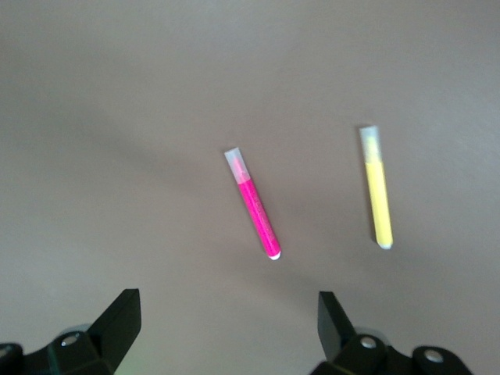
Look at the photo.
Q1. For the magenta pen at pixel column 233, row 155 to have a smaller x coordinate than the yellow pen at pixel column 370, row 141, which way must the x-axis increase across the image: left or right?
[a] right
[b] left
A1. a

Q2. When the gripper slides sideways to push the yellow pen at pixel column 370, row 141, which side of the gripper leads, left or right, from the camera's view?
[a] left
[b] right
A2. b

